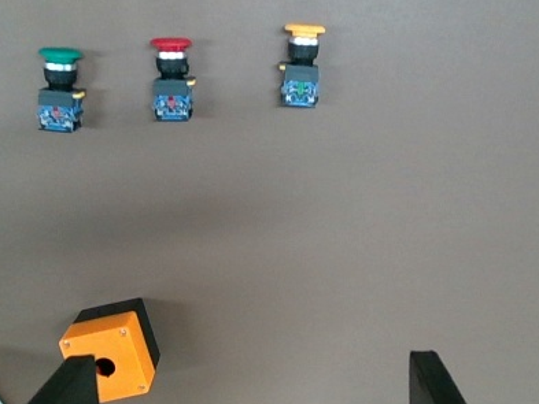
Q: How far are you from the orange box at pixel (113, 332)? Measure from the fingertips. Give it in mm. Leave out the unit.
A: 406
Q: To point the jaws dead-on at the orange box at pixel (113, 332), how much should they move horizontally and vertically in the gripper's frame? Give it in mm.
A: left: 159, down: 142
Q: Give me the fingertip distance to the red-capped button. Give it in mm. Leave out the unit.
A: 385
